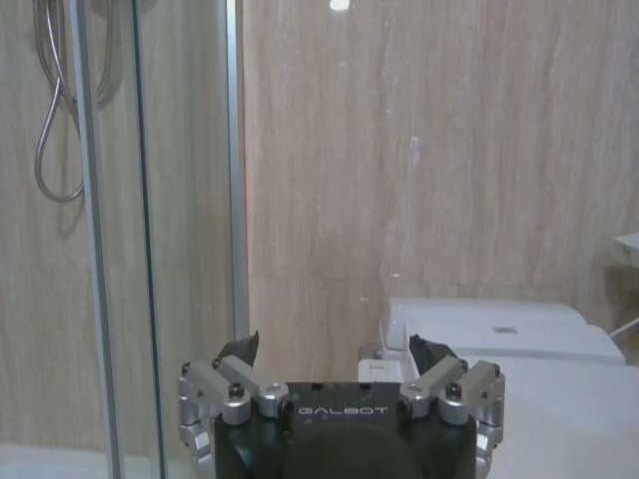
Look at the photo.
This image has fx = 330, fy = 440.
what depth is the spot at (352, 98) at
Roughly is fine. 82 cm.
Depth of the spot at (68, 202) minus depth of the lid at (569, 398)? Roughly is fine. 41 cm.
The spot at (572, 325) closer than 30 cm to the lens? Nope.
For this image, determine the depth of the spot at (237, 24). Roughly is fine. 80 cm.
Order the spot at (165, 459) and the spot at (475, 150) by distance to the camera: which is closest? The spot at (165, 459).
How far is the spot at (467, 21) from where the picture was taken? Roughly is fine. 78 cm.
